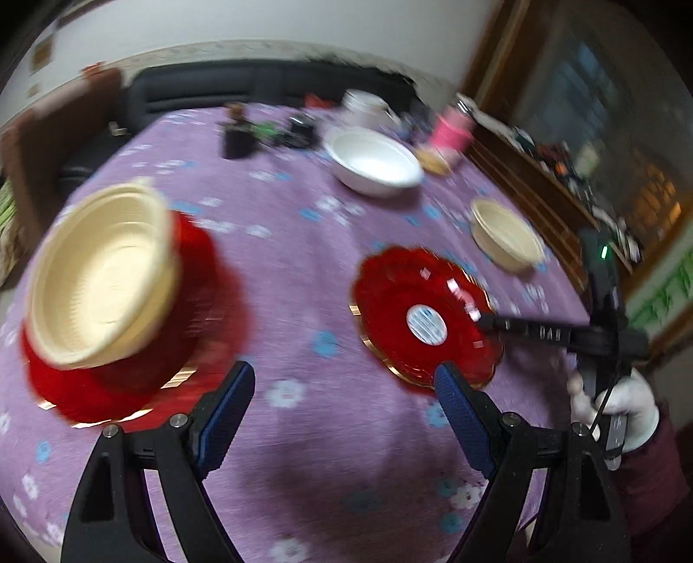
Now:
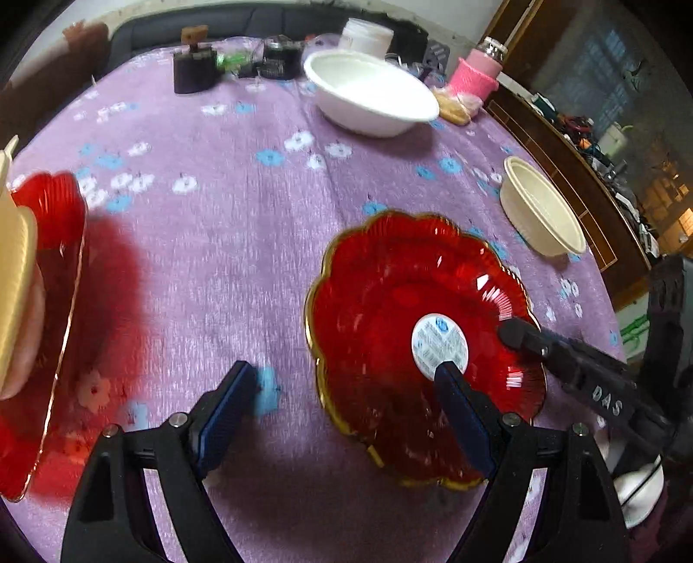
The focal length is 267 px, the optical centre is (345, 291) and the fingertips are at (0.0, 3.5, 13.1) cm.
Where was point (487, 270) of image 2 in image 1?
[455, 278]
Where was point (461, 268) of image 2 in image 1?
[438, 278]
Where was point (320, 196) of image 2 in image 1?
[347, 240]
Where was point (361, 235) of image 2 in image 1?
[375, 261]
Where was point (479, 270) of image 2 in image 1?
[450, 278]
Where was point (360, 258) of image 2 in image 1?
[375, 274]
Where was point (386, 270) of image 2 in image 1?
[390, 280]
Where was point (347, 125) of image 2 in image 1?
[357, 189]
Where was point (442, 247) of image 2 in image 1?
[424, 266]
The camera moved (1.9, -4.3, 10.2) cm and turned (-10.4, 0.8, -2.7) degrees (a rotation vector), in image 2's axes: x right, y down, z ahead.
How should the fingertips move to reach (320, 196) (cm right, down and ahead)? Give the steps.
Match in image 1: (347, 240)
Lens distortion: small
Without the rotation = (347, 240) rotated by (10.4, -0.8, 2.7) degrees = (347, 187)
Parallax in x = 347 - 320 = 27 px
Pixels from centre = 347 - 345 = 2 px
Depth = (focal length * move right - pixels from centre * move ahead) / parallax = (267 * 1.9 - 2 * 10.2) / 27 = (507.3 - 20.4) / 27 = 486.9 / 27 = 18.0 cm
Right of the camera ~ -1.8 cm
Down from the camera ~ -6.7 cm
Offset = (right, down, depth) - fingertips = (-1.8, -6.7, 18.0) - (0.0, 3.5, 13.1) = (-1.8, -10.2, 4.9) cm
Between the fingers? no
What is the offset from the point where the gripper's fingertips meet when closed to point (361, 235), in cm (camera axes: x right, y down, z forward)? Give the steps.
Match in image 1: (375, 261)
Lens distortion: small
Without the rotation = (375, 261) rotated by (10.4, -0.8, 2.7) degrees = (375, 212)
Parallax in y = 212 - 235 = -23 px
Pixels from centre = 212 - 291 = -79 px
Depth = (focal length * move down - pixels from centre * move ahead) / parallax = (267 * (-4.3) - (-79) * 10.2) / (-23) = (-1148.1 - (-805.8)) / (-23) = -342.3 / (-23) = 14.9 cm
Right of the camera = (x - centre x) * depth / focal length = (361 - 345) * 14.9 / 267 = 0.9 cm
Down from the camera = (y - centre y) * depth / focal length = (235 - 291) * 14.9 / 267 = -3.1 cm
Offset = (right, down, depth) - fingertips = (0.9, -3.1, 14.9) - (0.0, 3.5, 13.1) = (0.9, -6.6, 1.8) cm
Between the fingers? no
